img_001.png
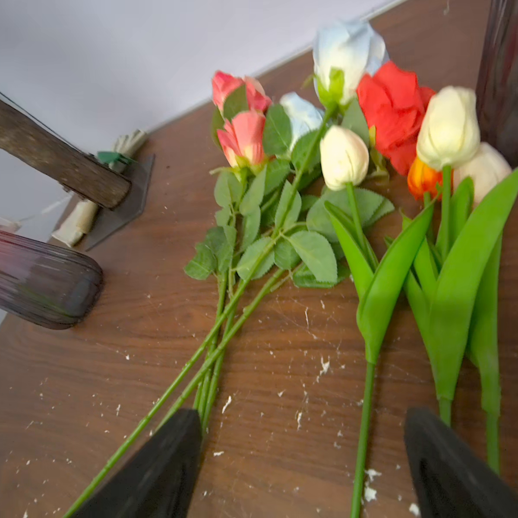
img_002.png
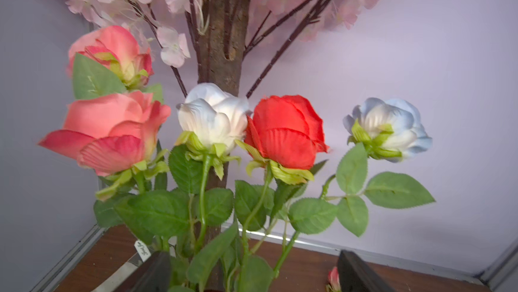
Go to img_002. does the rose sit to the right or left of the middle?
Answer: left
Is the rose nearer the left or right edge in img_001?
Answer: right
